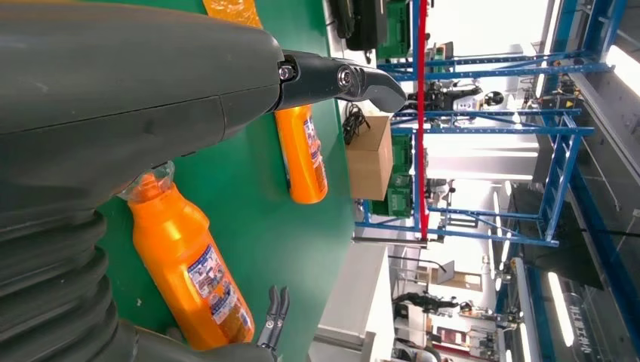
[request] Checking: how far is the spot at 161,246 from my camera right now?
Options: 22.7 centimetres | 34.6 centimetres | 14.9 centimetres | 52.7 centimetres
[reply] 34.6 centimetres
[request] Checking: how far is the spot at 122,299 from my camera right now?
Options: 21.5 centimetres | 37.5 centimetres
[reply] 37.5 centimetres
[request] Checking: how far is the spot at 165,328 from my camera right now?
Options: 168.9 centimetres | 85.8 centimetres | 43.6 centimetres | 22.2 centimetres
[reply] 43.6 centimetres
